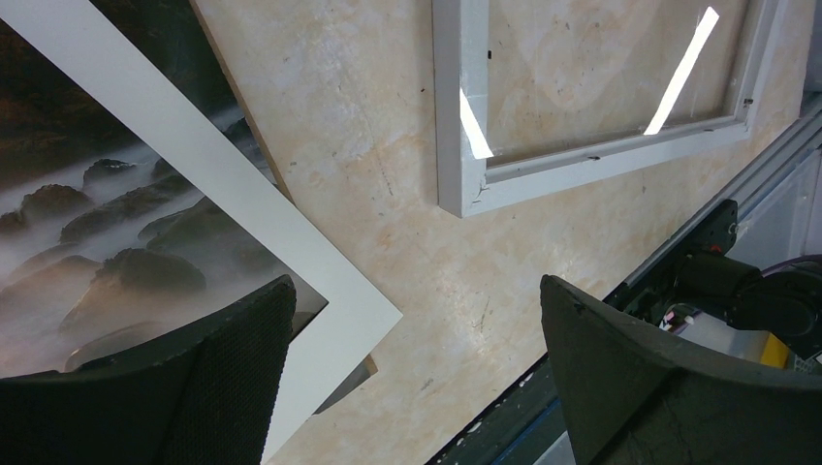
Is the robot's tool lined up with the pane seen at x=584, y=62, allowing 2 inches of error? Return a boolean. false
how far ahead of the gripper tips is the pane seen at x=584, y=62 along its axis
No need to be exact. ~8 inches
